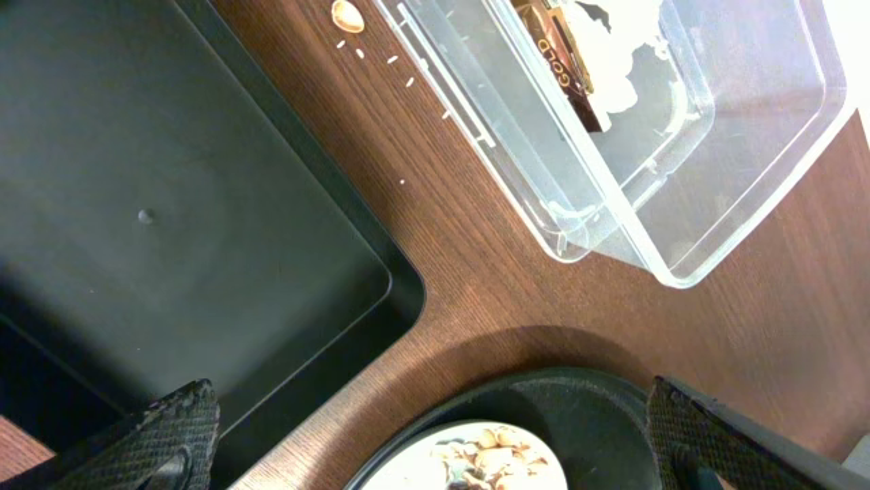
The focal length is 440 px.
What is the remaining forward travel for the fingers to reach the shallow black tray at (204,263)? -> around 14.8 cm
By how much, and which way, is the shallow black tray at (204,263) off to the side of the gripper? -> left 13.1 cm
